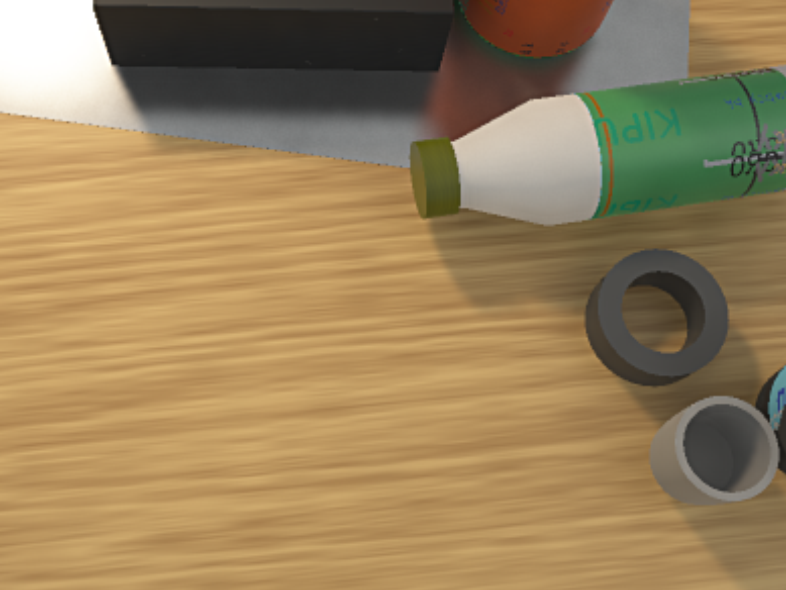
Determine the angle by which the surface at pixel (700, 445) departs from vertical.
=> approx. 90°
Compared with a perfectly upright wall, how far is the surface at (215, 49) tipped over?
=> approx. 0°
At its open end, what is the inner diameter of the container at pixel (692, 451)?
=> approx. 1.2 inches
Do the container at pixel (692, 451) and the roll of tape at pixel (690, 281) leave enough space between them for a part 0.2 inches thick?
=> yes
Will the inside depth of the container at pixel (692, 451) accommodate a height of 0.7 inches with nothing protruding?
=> yes
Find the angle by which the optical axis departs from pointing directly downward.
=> approx. 17°
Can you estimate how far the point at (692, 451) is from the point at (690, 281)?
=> approx. 2.5 inches
